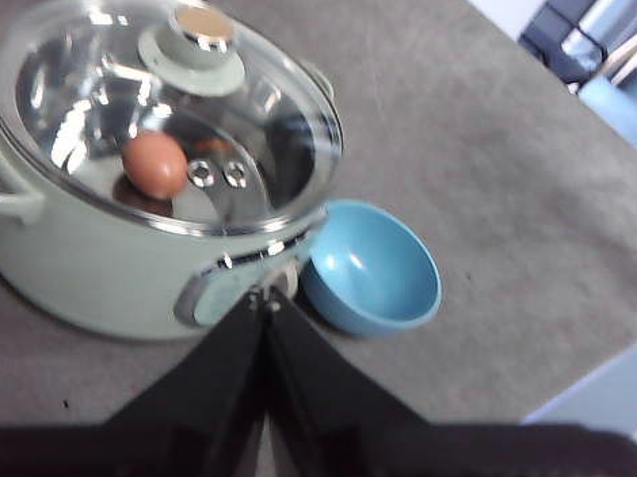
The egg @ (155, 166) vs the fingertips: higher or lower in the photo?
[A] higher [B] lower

A

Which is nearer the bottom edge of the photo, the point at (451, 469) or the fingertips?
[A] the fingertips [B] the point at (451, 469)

B

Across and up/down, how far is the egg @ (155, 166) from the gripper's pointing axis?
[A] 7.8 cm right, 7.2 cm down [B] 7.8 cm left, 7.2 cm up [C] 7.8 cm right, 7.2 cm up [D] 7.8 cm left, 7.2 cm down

D

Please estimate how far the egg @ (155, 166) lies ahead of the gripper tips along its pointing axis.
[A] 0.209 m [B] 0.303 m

B

